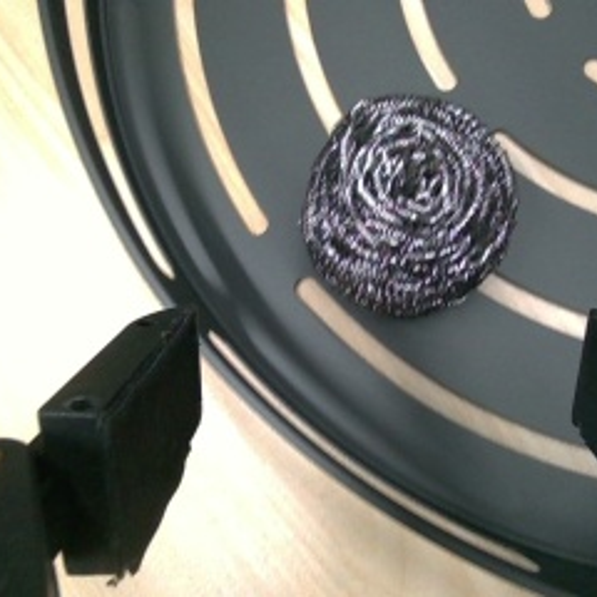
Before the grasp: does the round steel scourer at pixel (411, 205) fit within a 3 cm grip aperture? Nope
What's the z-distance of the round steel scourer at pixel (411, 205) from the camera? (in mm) 141 mm
